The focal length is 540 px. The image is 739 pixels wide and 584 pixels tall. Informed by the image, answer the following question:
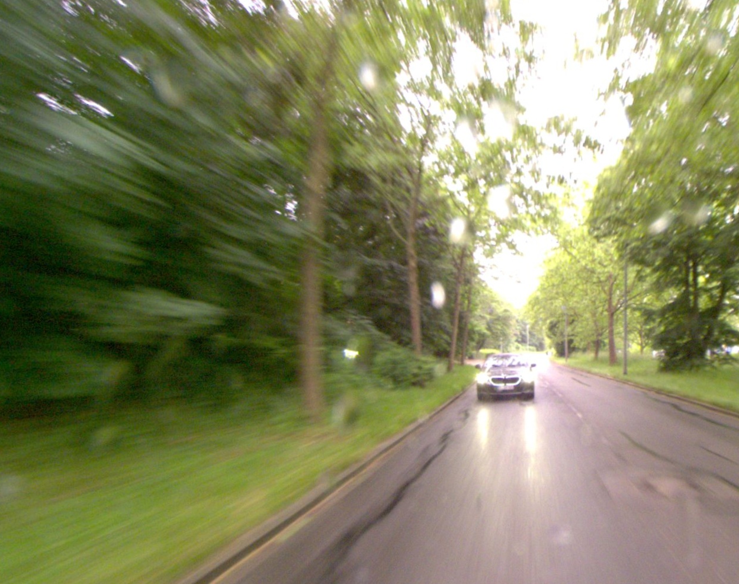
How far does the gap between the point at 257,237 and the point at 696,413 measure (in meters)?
10.4

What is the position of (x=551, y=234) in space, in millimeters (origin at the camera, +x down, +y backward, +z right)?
(-4699, -41617, 14555)

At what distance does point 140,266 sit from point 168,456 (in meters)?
2.69

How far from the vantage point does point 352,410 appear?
44.1 ft

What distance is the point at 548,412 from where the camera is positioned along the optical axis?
13108mm

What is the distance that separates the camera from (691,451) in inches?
291

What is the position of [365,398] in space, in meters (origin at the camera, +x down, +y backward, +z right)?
(3.00, -15.51, 0.01)

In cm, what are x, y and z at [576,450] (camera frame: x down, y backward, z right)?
(254, -800, 333)

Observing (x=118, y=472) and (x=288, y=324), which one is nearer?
(x=118, y=472)

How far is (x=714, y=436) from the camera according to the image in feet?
28.0

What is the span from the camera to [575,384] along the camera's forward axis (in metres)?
21.6

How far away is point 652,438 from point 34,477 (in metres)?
8.79

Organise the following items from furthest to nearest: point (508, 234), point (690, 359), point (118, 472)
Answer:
1. point (508, 234)
2. point (690, 359)
3. point (118, 472)

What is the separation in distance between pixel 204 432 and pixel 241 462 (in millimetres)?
1741

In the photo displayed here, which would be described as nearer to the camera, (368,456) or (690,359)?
(368,456)

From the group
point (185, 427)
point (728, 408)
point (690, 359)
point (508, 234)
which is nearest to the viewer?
point (185, 427)

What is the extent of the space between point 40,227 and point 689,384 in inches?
678

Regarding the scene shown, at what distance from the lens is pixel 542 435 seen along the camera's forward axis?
9.78 meters

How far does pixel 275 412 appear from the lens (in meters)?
11.3

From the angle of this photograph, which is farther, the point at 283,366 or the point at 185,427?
the point at 283,366

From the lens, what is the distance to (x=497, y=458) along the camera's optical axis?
7.90m

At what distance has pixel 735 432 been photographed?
353 inches

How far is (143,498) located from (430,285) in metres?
26.8
